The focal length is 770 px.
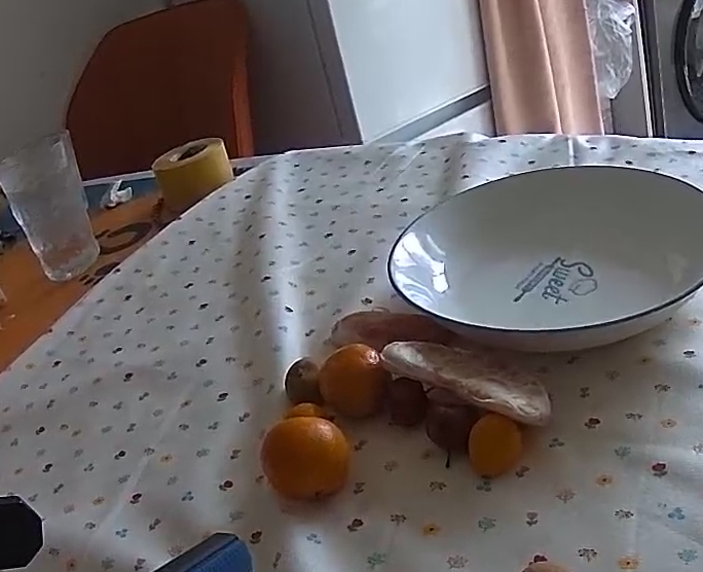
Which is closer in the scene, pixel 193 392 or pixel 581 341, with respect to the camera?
pixel 581 341

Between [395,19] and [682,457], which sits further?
[395,19]

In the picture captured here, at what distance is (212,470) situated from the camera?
1.325 feet

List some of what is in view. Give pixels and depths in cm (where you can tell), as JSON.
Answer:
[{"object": "drinking glass", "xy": [50, 209]}, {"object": "orange chair", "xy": [163, 80], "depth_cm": 140.2}, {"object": "empty white bowl", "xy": [559, 271], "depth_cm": 47.4}]

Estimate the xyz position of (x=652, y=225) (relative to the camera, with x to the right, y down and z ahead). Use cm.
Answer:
(19.2, -4.1, 46.8)

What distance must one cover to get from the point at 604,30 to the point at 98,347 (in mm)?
1409

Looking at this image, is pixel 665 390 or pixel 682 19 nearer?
pixel 665 390

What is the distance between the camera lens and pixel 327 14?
1195 mm

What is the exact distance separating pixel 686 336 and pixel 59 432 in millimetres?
396

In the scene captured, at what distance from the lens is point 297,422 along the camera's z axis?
14.04 inches

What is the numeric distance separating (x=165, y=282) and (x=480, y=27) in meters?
0.989

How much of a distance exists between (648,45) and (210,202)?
1.360 meters

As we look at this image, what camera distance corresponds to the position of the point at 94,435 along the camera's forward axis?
46.5 centimetres

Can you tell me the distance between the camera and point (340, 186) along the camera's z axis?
713mm

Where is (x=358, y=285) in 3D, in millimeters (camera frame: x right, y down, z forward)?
(5, 0, 534)

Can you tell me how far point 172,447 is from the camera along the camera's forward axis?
0.432m

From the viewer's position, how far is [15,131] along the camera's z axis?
1426 mm

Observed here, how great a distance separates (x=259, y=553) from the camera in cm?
34.1
